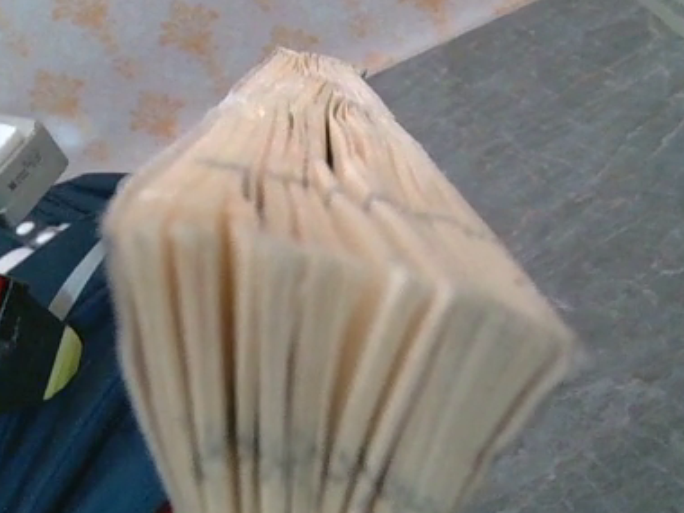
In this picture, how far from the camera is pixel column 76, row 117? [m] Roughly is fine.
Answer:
0.68 metres
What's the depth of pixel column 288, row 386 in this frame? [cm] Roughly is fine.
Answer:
5 centimetres
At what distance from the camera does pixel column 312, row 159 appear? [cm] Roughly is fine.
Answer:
7 centimetres
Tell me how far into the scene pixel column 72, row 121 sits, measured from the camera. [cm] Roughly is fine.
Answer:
68 centimetres
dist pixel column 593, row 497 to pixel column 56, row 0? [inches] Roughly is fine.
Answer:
22 inches
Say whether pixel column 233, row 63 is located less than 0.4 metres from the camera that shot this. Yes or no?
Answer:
no
